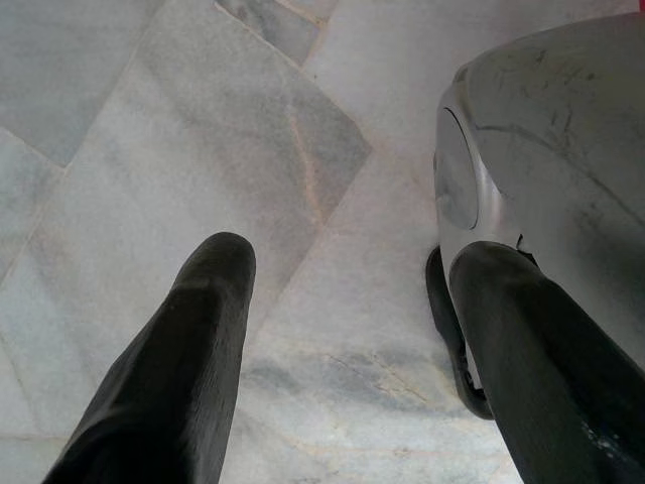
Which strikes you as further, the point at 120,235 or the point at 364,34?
the point at 120,235

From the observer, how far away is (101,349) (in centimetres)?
57.4

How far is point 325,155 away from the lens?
1.716 ft

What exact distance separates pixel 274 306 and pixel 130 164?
28.3 centimetres

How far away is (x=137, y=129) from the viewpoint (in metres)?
0.557

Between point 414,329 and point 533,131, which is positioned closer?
point 533,131

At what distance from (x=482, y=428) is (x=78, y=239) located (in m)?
0.610

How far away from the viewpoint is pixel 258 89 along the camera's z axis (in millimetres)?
533

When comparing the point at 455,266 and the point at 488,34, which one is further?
the point at 488,34

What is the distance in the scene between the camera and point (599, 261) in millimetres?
98

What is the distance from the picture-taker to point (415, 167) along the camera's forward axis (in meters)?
0.508

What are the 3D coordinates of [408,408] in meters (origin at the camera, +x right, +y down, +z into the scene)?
(0.106, 0.221, 0.518)

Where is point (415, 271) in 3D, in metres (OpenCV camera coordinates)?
(0.114, 0.042, 0.513)

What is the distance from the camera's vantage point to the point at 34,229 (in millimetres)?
584

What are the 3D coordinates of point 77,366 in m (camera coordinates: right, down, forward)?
(-0.365, 0.188, 0.580)

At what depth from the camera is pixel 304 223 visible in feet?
1.737

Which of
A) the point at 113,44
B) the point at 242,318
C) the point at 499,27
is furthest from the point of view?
the point at 113,44

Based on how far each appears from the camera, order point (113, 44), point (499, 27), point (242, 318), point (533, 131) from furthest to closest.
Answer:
1. point (113, 44)
2. point (499, 27)
3. point (533, 131)
4. point (242, 318)

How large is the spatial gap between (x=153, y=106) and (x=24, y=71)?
0.206m

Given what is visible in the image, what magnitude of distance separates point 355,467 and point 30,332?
0.509 m

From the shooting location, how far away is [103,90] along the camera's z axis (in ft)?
1.842

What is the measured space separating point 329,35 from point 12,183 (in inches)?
19.80

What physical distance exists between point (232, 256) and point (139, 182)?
53.2 centimetres
